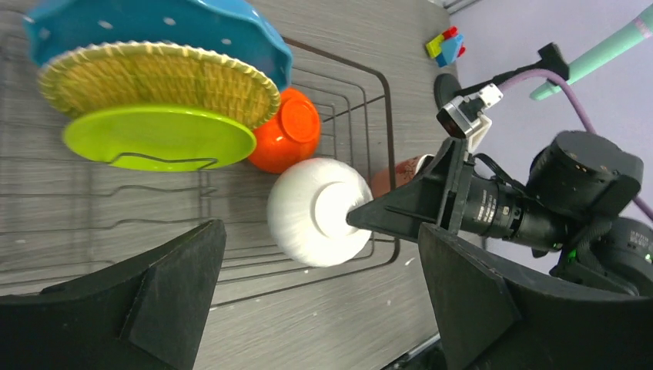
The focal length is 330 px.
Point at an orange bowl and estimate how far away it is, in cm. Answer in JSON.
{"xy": [289, 134], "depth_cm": 37.5}
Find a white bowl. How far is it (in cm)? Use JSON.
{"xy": [320, 188], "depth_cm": 31.6}
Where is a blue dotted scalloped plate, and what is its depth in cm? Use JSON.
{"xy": [221, 26], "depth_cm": 23.1}
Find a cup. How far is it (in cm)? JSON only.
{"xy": [406, 169], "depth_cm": 49.9}
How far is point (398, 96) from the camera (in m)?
0.644
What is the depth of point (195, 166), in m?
0.351
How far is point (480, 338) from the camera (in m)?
0.089
